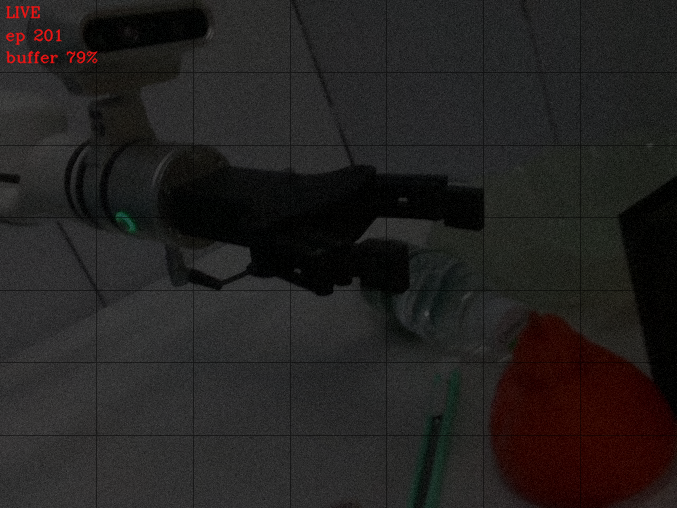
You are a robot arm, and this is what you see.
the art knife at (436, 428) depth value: 36.8 cm
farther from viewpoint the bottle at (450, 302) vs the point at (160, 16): The bottle at (450, 302)
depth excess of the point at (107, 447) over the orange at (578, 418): 22.5 cm
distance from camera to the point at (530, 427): 28.1 cm
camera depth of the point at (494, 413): 31.3 cm
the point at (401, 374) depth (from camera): 43.8 cm
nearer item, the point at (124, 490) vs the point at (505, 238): The point at (124, 490)
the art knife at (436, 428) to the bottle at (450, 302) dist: 8.6 cm
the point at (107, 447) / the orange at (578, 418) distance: 36.7 cm
